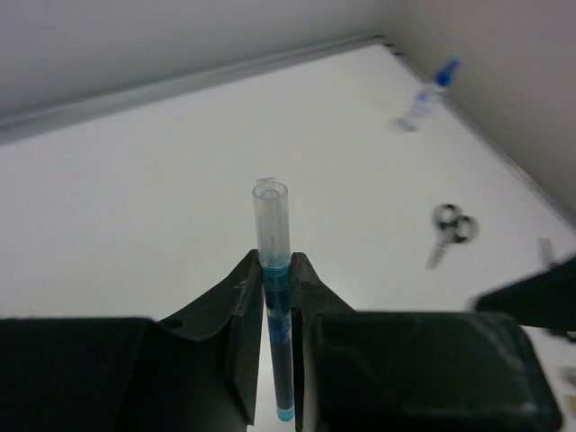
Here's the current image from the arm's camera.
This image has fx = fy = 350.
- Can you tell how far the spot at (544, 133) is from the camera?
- around 616 mm
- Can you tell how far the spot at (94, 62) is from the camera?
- around 449 mm
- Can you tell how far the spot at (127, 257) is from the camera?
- around 356 mm
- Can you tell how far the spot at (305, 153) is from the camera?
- around 487 mm
